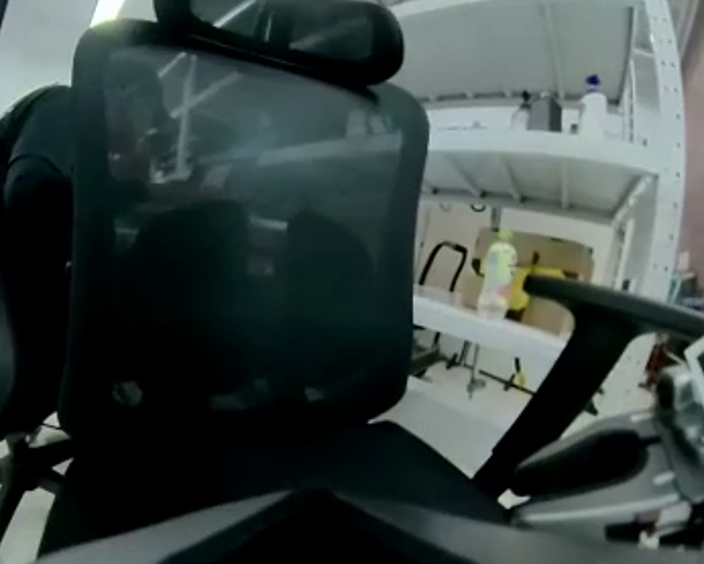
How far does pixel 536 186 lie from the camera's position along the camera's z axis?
3.011ft

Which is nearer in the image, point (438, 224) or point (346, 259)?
point (346, 259)

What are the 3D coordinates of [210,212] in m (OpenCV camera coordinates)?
(-0.151, -0.080, 0.315)

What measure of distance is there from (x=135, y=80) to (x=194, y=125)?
92mm

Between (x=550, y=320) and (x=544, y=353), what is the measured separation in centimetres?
18.6

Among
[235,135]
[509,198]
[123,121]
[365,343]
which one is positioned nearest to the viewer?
[123,121]

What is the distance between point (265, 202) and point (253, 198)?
0.015 metres

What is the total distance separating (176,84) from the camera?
1.010 ft

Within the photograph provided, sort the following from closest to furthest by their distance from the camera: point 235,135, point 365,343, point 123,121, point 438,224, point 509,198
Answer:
point 123,121 < point 235,135 < point 365,343 < point 509,198 < point 438,224

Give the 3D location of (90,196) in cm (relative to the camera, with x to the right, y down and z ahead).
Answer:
(-25.4, -9.9, 24.3)

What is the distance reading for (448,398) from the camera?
1192 millimetres

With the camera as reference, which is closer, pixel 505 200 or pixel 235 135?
pixel 235 135

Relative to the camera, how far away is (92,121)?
0.811ft

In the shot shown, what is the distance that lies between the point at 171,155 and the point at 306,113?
18.7 cm

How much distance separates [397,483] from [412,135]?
1.602 feet

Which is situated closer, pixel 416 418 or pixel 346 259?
pixel 346 259

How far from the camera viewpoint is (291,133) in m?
0.382

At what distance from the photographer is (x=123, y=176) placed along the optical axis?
0.264m

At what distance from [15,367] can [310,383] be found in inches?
15.33

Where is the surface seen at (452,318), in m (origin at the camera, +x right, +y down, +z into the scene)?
(0.227, 0.078, 0.689)

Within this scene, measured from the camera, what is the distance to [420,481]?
31.1 cm

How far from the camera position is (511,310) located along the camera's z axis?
75.1 cm

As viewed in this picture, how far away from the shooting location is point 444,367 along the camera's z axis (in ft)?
6.941
